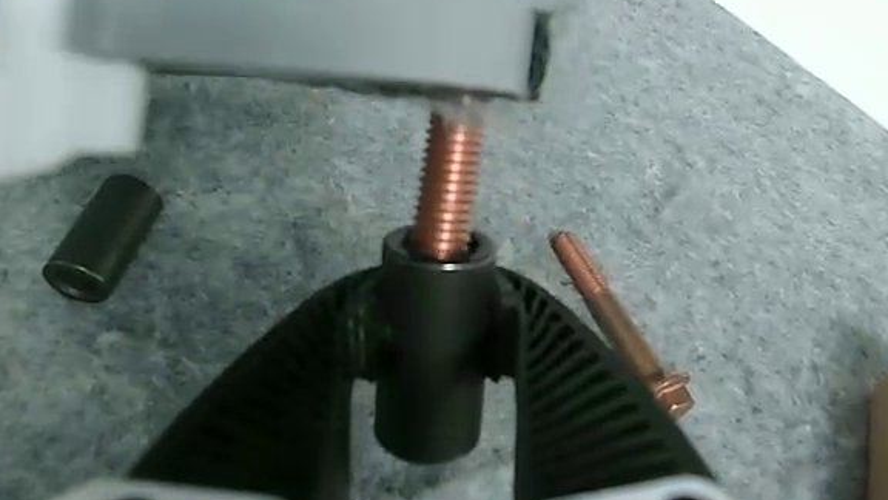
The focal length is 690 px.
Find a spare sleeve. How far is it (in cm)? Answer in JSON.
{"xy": [104, 235], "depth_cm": 19.1}
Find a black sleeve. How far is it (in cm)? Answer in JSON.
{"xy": [433, 354], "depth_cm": 11.4}
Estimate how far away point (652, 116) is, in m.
0.342
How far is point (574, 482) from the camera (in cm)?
7.9
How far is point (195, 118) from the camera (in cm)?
24.4
